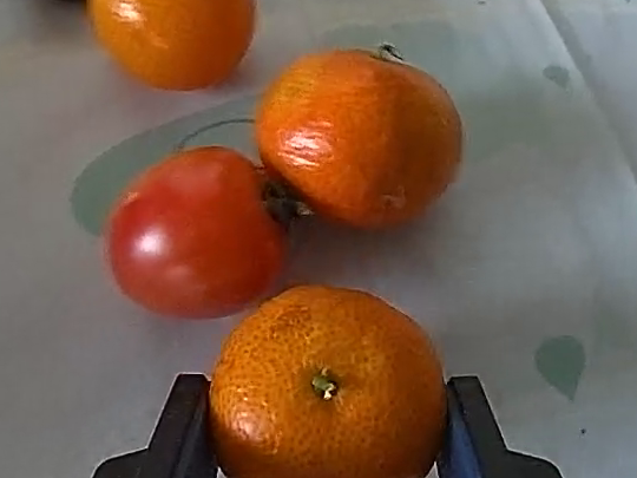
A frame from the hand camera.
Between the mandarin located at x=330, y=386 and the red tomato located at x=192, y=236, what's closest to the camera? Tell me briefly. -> It looks like the mandarin is nearer.
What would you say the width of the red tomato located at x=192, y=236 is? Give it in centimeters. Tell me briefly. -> 3.0 cm wide.
